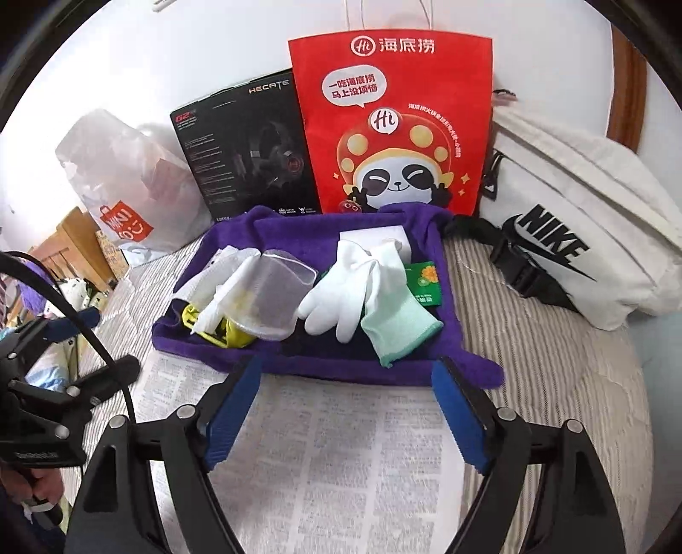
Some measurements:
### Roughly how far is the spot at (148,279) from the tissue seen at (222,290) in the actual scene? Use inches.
9.6 inches

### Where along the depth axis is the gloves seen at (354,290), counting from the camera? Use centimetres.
22.9 centimetres

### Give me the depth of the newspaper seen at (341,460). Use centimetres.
18.7 centimetres

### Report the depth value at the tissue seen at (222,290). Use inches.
11.0 inches

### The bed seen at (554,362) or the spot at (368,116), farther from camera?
The spot at (368,116)

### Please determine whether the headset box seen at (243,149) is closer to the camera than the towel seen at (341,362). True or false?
False

